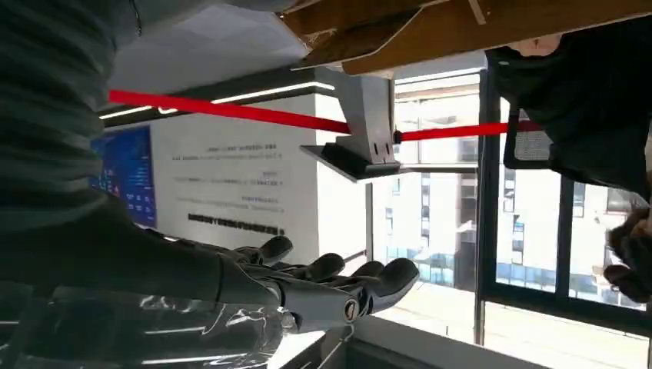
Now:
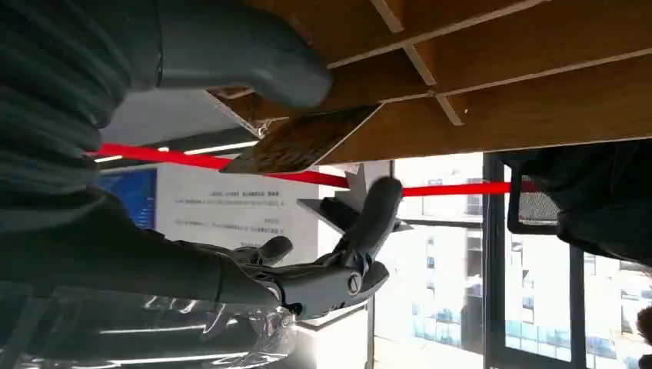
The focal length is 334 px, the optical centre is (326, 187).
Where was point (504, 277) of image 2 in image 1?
[497, 221]
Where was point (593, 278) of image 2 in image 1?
[580, 221]
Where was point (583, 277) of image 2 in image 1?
[571, 217]
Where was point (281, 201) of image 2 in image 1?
[278, 154]
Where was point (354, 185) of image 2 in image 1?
[356, 130]
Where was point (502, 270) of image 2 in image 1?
[495, 215]
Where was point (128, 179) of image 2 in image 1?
[120, 139]
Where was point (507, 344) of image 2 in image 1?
[497, 281]
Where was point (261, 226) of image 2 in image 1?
[260, 179]
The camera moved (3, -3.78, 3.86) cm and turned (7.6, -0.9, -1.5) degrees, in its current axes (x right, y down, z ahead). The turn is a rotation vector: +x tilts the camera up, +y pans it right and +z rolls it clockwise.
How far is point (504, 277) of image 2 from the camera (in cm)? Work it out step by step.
In image 1: (497, 221)
Lens distortion: small
With the camera's turn undone = (497, 221) rotated by (-7.6, 0.9, 1.5) degrees = (506, 272)
Disparity in y = 272 - 277 = -5 px, too small to triangulate
Depth ≈ 305.6 cm
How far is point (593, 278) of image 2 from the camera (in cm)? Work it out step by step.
In image 1: (580, 221)
Lens distortion: small
With the camera's turn undone = (580, 221) rotated by (-7.6, 0.9, 1.5) degrees = (593, 274)
Disparity in y = 274 - 278 = -4 px, too small to triangulate
Depth ≈ 271.8 cm
